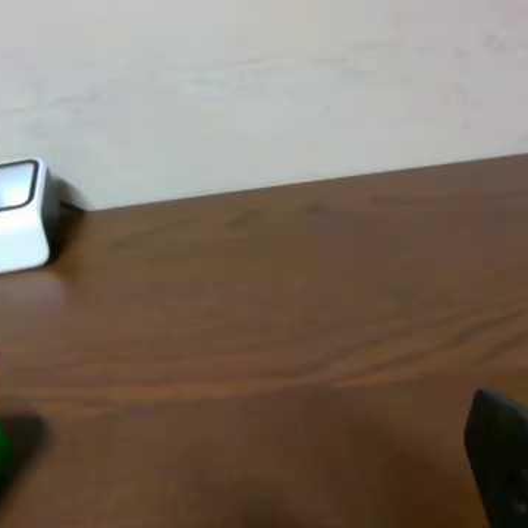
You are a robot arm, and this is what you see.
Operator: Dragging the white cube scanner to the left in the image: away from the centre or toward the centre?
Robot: away from the centre
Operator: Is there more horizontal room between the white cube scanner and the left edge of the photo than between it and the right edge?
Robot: no
